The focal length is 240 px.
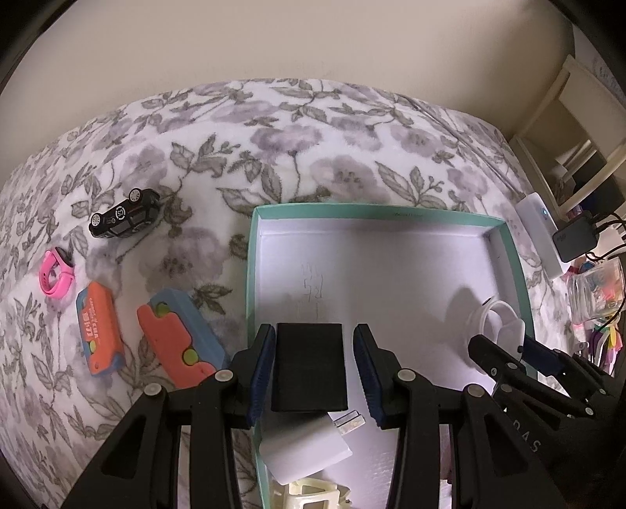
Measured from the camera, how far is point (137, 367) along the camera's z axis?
13.4cm

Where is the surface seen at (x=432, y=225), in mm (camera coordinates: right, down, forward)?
(103, -37, 184)

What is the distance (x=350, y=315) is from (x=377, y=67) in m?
0.364

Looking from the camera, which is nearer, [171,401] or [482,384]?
[171,401]

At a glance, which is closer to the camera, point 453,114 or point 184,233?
point 184,233

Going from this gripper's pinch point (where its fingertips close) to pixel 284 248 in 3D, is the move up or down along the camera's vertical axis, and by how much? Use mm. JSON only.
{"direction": "up", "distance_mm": 49}

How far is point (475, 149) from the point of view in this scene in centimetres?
25.4

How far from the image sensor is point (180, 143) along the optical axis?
0.203 m

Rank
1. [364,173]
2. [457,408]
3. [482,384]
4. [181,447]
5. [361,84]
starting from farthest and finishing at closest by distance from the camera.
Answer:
[361,84] → [364,173] → [482,384] → [181,447] → [457,408]

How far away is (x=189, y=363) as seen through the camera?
0.414 feet

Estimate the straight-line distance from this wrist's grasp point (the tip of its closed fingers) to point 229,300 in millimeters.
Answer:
66

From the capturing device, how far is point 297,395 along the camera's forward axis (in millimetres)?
111

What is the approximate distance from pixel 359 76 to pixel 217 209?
1.002 feet

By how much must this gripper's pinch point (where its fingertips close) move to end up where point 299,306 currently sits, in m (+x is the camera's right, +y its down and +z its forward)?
(-0.008, -0.009, 0.031)

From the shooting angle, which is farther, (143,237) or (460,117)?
(460,117)

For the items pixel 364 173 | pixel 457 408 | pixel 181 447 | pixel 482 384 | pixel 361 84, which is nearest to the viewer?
pixel 457 408

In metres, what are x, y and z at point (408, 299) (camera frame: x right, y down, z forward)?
(0.073, 0.023, 0.170)

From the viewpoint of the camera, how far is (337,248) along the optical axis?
0.178 m

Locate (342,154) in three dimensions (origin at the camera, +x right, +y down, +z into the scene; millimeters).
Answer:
(30, -113, 217)

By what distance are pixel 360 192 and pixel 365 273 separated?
0.077 m

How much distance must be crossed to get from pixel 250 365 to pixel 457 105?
49.8cm

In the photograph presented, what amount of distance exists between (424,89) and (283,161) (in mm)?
309

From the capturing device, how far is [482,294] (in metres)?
0.178

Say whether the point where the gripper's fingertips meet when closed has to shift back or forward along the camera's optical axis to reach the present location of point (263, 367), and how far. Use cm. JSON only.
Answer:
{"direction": "back", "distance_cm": 4.2}

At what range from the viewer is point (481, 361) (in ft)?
0.402

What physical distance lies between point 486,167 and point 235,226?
33.0 cm

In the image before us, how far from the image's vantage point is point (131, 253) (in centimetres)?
16.3
